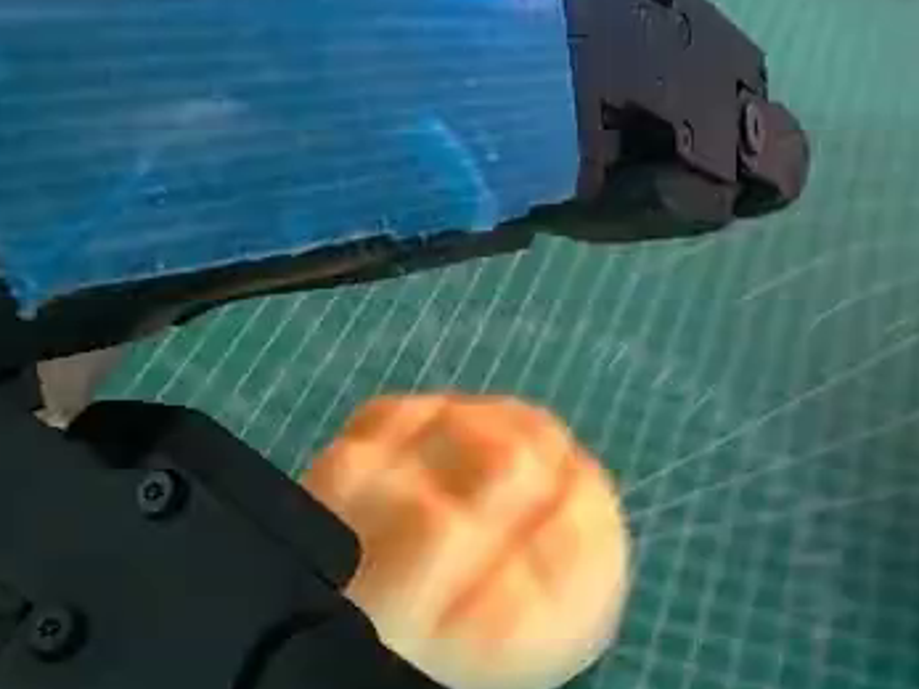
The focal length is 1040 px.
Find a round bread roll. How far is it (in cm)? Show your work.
Location: (491, 581)
Edges: (358, 409), (593, 661)
Size in the image = √((593 − 358)² + (661 − 409)²) = 345 px
True size ≈ 7.7 cm
Depth = focal length × true size ÷ size in the image = 1040 × 7.7 ÷ 345 = 23.2 cm
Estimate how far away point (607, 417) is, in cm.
29.3
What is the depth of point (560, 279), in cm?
33.1
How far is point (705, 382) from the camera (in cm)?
30.2
